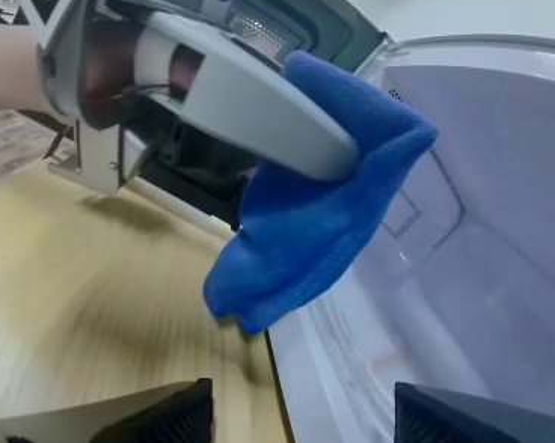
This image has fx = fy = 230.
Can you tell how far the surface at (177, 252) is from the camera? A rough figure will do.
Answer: 7in
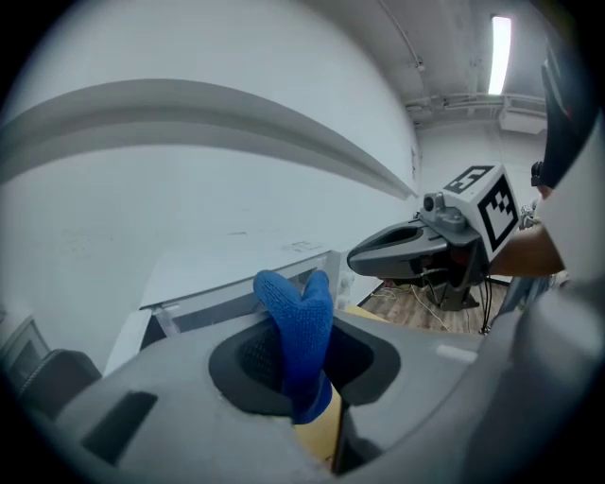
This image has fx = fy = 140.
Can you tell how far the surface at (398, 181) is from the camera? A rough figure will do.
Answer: 57in
